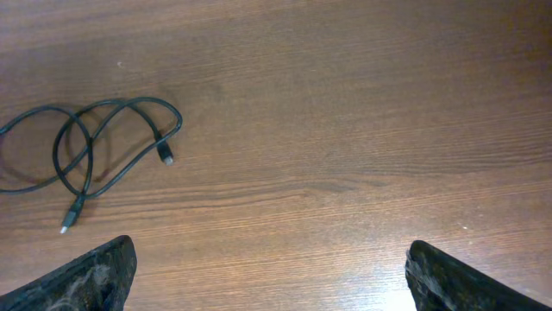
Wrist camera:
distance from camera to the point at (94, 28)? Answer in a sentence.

That's 42.4 centimeters.

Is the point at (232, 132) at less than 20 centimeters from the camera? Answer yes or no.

No.

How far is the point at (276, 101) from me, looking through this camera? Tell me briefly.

Around 38.6 centimeters.

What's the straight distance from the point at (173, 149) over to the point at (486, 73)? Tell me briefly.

approx 43.9 centimeters

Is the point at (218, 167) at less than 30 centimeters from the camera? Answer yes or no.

No.

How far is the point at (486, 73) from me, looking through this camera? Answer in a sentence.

It's about 38.0 centimeters away.

